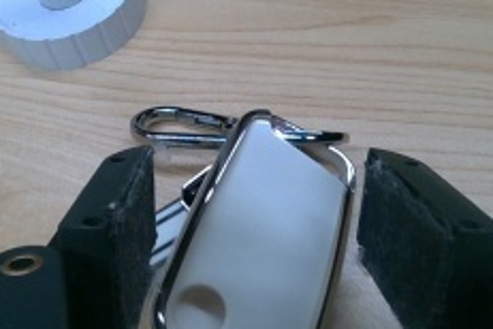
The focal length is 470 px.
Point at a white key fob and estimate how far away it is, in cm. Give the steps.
Location: (246, 291)
Edges: (186, 223), (334, 282)
Apparent size = sqrt((334 - 186)^2 + (282 - 223)^2) = 159 px
True size: about 3.9 cm
Depth = focal length * true size / apparent size = 470 * 3.9 / 159 = 11.5 cm
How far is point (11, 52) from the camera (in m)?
0.185
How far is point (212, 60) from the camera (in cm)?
17.2
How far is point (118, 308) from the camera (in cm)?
7.7
